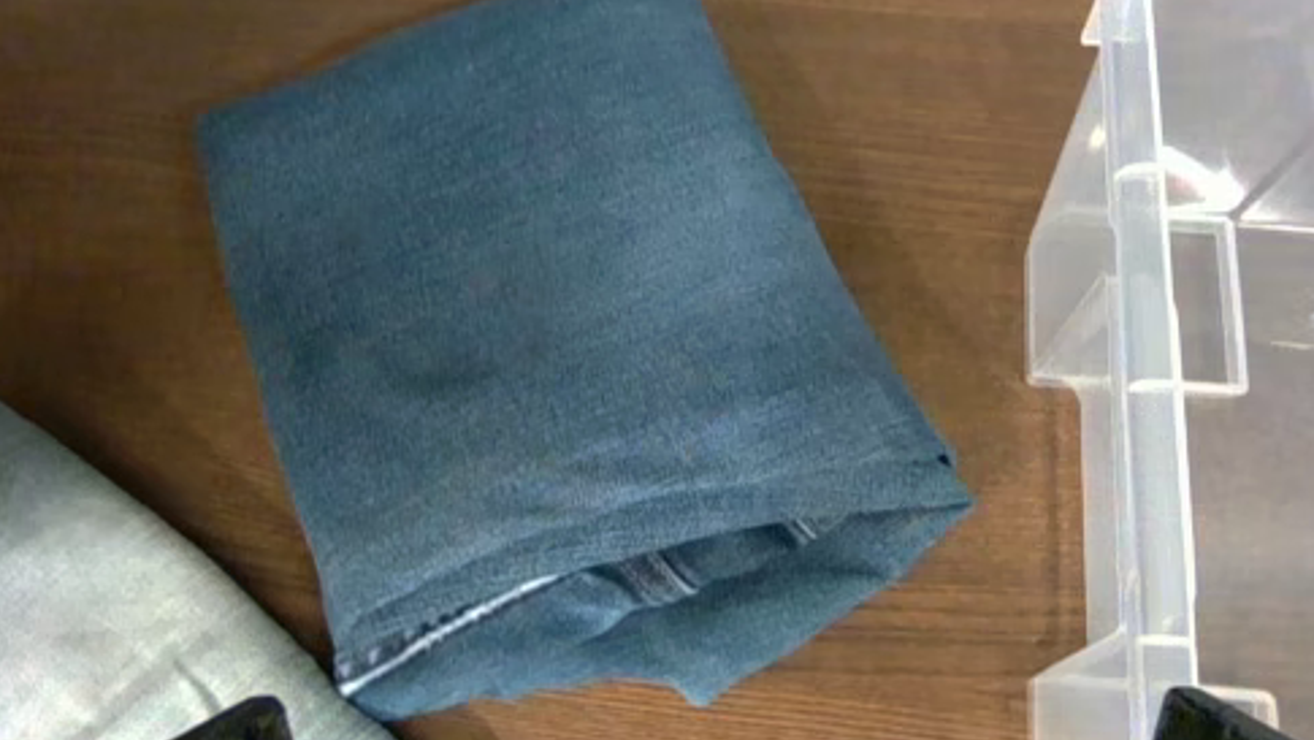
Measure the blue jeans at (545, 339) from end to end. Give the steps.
Physical size ≈ 25.2 cm
Edges: (412, 30), (701, 700)
Apparent size = √((701 - 412)² + (700 - 30)²) = 730 px
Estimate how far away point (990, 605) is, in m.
0.298
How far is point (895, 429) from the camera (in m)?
0.267
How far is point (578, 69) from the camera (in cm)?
30.8
